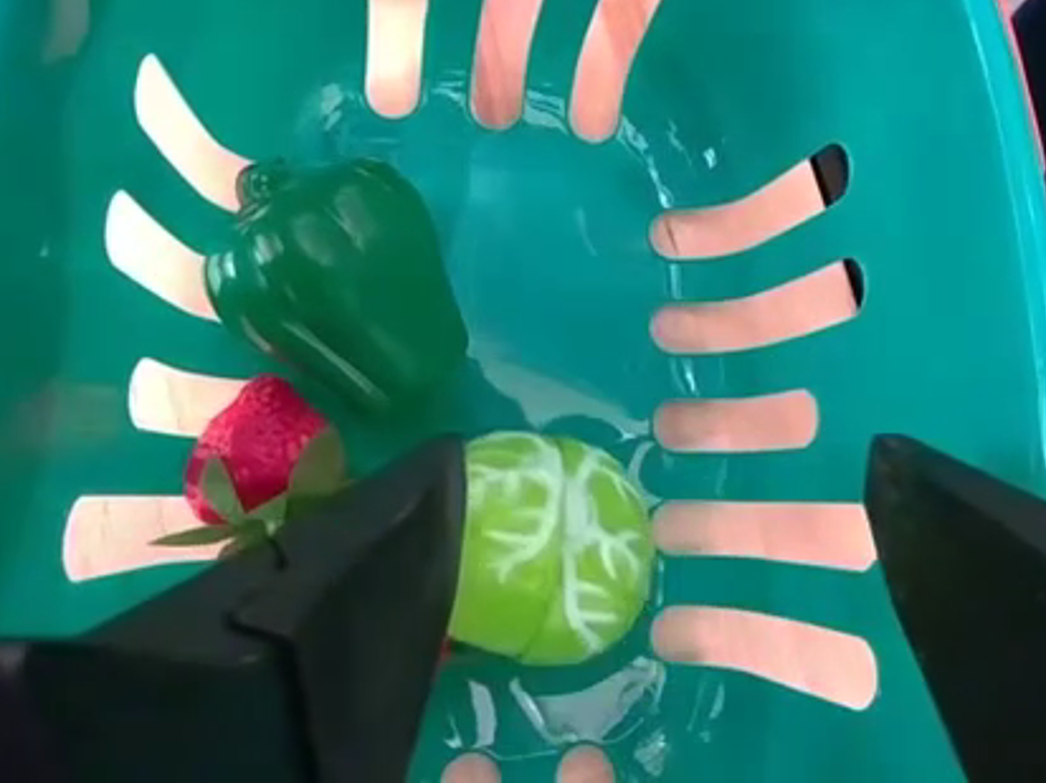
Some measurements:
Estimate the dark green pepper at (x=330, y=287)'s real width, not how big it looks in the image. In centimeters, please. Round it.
5
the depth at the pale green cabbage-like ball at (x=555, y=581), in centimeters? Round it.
15
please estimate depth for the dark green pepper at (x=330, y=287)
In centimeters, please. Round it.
17
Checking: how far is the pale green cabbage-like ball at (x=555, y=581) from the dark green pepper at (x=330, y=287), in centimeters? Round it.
7
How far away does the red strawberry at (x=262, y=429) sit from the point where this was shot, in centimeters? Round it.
17
